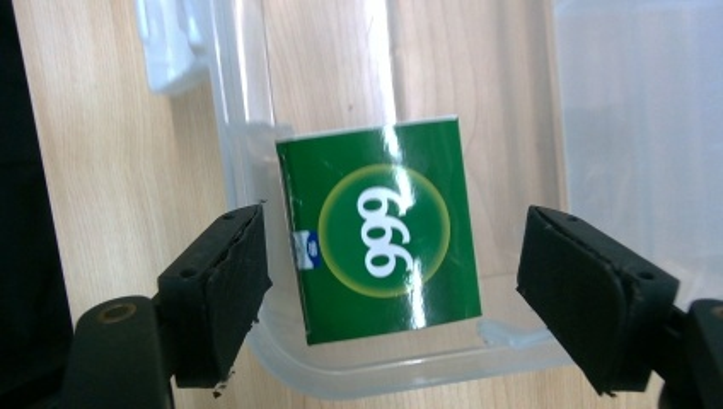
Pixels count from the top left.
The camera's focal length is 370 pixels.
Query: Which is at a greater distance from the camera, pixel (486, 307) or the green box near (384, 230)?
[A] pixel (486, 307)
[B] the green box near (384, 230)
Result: A
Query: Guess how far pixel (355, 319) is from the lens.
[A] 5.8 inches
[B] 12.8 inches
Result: A
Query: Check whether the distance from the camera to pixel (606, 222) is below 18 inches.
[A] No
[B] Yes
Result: B
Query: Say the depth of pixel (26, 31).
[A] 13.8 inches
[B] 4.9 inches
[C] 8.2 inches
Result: C
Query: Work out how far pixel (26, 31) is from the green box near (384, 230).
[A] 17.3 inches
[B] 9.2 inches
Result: B
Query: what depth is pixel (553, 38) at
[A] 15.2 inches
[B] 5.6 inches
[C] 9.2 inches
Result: C
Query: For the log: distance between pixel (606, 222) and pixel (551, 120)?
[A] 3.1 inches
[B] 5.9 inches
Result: A
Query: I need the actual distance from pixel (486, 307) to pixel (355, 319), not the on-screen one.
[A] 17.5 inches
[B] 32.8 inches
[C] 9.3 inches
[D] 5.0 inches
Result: D
